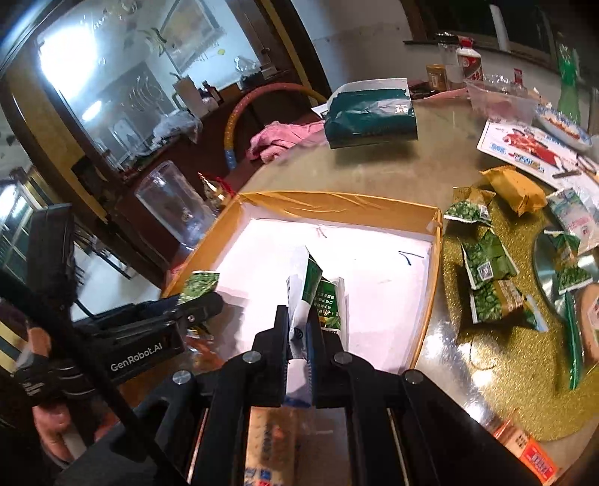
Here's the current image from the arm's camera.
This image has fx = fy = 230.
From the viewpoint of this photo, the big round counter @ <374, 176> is 12.2 inches away.
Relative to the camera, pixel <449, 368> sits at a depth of 5.0 inches.
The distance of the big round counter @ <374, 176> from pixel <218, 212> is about 10.6 inches.
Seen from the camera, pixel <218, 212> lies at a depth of 15.4 inches.
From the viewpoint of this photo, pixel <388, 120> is 10.6 inches away.
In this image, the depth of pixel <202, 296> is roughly 6.6 inches.
